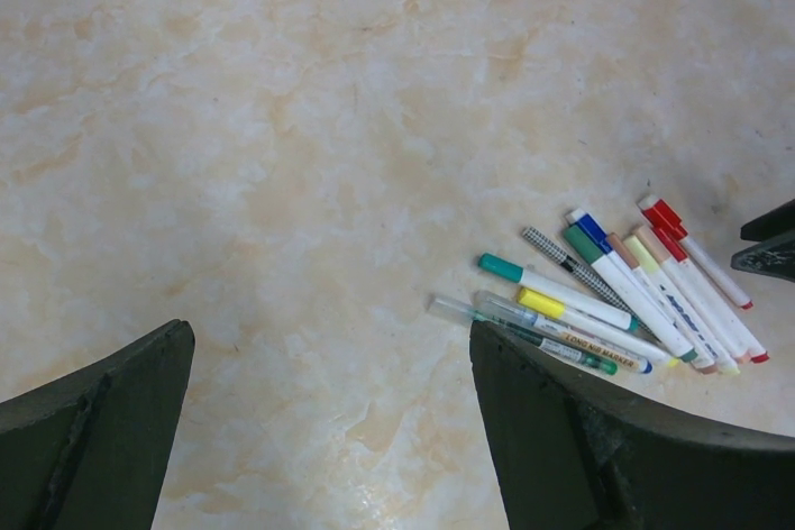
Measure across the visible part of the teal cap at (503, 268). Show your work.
Actual size: about 3.2 cm
Endpoints: (480, 259), (522, 276)
Size in the image = sqrt((522 - 480)^2 + (276 - 259)^2) = 45 px
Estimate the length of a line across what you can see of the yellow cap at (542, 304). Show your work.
Actual size: about 3.4 cm
Endpoints: (518, 294), (563, 313)
Size in the image = sqrt((563 - 518)^2 + (313 - 294)^2) = 49 px
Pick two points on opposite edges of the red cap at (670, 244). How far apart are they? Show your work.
Actual size: about 3.2 cm
Endpoints: (654, 225), (683, 259)
Size in the image = sqrt((683 - 654)^2 + (259 - 225)^2) = 45 px
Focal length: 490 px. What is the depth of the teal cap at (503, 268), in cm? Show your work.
Depth = focal length * actual size / size in the image = 490 * 3.2 / 45 = 34.8 cm
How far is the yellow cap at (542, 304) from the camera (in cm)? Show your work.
Depth = focal length * actual size / size in the image = 490 * 3.4 / 49 = 34.0 cm
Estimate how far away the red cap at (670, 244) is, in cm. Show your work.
Depth = focal length * actual size / size in the image = 490 * 3.2 / 45 = 34.8 cm
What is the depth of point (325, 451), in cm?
32.5
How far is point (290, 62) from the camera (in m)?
0.382
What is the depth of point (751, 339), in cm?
34.7
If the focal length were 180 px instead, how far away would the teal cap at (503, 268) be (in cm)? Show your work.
Depth = focal length * actual size / size in the image = 180 * 3.2 / 45 = 12.8 cm
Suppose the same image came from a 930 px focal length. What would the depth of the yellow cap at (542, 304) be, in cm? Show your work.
Depth = focal length * actual size / size in the image = 930 * 3.4 / 49 = 64.5 cm
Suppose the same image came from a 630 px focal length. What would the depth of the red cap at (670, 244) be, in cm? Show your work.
Depth = focal length * actual size / size in the image = 630 * 3.2 / 45 = 44.8 cm
